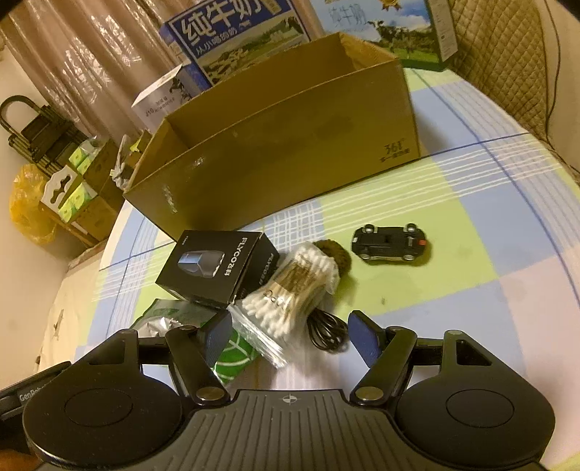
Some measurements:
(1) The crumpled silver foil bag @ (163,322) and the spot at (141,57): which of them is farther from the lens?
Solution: The more distant is the spot at (141,57).
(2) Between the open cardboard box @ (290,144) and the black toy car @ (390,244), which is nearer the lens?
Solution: Pretty sure it's the black toy car.
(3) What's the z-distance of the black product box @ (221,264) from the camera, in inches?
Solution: Roughly 10.2 inches.
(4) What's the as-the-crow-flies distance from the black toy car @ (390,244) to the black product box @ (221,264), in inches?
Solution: Best guess: 6.2 inches.
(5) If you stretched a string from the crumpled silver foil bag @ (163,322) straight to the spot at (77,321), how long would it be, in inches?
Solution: 45.8 inches or so.
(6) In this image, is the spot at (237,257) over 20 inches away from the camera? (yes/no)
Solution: No
